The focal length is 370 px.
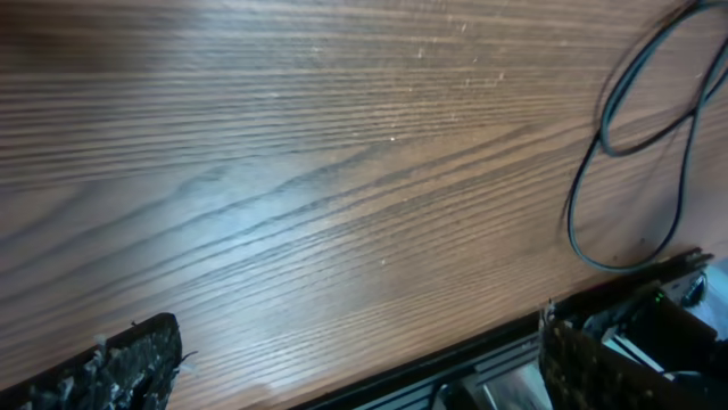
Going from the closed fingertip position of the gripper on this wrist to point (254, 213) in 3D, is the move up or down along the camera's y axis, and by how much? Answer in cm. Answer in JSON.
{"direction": "up", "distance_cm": 3.0}

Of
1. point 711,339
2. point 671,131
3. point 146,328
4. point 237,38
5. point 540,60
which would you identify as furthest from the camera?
point 711,339

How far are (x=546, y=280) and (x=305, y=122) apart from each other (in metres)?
0.287

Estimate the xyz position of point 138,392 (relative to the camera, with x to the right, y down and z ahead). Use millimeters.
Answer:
(-50, 41, 81)

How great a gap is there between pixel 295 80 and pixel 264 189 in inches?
2.04

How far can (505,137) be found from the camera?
220 mm

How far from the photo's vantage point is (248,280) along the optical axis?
197 millimetres

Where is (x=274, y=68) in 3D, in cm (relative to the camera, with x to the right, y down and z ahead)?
(-3.6, -5.4, 14.6)

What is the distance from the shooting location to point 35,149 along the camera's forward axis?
12.7cm

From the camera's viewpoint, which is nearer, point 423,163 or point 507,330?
point 423,163

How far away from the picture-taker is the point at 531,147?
23.5 centimetres

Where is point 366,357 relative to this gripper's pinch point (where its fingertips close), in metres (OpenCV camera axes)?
(0.002, 0.083, 0.188)

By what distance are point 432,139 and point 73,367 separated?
0.172m

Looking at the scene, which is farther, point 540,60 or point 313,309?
point 313,309

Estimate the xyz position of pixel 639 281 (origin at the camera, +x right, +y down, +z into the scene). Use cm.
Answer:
(31.4, 8.7, 41.8)

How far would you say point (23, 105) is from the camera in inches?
4.71

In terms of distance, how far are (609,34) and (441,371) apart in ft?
0.884

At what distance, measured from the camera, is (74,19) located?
114 mm

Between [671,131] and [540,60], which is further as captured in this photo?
[671,131]

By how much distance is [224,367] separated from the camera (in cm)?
22.4

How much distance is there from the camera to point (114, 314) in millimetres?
173

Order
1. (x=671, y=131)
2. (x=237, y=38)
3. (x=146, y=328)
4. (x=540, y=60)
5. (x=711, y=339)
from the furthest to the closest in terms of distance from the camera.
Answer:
(x=711, y=339) > (x=671, y=131) > (x=540, y=60) > (x=237, y=38) > (x=146, y=328)

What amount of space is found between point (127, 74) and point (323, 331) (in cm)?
18.3

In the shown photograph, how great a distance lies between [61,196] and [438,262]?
0.685 feet

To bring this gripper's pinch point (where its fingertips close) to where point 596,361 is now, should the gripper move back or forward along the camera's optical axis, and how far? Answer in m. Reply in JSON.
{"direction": "back", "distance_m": 0.022}

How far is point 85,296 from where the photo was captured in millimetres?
163

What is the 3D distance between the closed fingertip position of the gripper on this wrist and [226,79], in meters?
0.107
